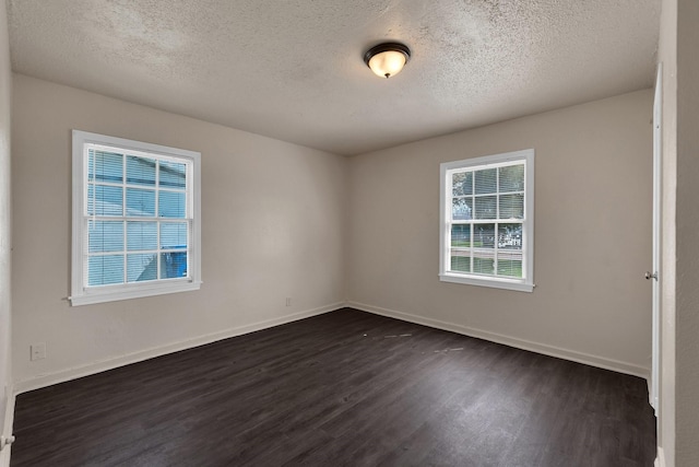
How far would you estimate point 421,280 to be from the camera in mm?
4535

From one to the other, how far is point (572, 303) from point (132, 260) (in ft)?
15.0

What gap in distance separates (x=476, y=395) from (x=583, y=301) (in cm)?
160

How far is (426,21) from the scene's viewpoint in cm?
198

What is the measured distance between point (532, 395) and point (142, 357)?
3.66 meters

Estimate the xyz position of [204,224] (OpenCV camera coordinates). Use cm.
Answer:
(-171, -10, 378)

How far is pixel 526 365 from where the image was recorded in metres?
3.12

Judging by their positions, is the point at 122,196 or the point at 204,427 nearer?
the point at 204,427

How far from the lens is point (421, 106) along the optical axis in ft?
10.9

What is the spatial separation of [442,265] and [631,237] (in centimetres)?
195

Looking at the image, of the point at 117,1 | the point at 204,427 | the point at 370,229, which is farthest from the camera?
the point at 370,229

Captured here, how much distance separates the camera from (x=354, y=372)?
3.00 m

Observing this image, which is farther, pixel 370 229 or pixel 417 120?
pixel 370 229

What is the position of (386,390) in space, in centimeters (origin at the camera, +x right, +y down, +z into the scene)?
(30, 131, 266)

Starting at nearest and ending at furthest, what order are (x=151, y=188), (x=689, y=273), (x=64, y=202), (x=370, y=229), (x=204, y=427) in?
(x=689, y=273) → (x=204, y=427) → (x=64, y=202) → (x=151, y=188) → (x=370, y=229)

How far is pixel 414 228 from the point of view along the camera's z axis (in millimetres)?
4617

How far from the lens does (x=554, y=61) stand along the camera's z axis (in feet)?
7.99

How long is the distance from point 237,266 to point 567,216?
3.82 m

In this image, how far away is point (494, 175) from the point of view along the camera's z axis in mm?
3875

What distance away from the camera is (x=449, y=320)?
4.22 meters

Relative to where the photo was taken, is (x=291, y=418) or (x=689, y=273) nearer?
(x=689, y=273)

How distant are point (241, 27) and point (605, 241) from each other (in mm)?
3622

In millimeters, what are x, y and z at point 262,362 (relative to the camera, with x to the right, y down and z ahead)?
(-875, 1299, 3217)
